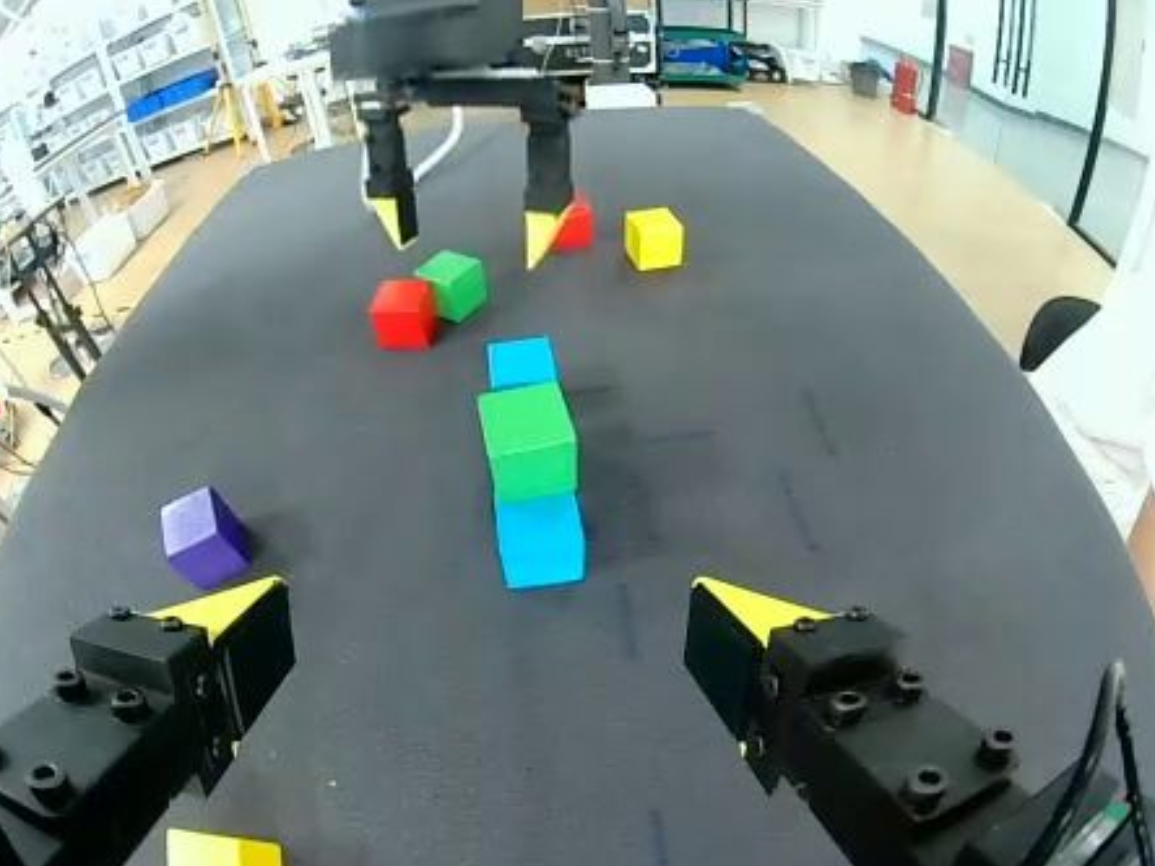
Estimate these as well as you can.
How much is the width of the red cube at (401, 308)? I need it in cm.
That'd be about 3.7 cm.

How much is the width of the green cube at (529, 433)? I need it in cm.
That'd be about 2.8 cm.

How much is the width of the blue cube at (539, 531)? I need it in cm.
That'd be about 2.9 cm.

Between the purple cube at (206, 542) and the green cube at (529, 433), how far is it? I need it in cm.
14.4 cm or so.

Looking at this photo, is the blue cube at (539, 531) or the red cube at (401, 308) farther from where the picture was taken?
The farther one is the red cube.

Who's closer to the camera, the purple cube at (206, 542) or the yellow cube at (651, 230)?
It looks like the purple cube is nearer.

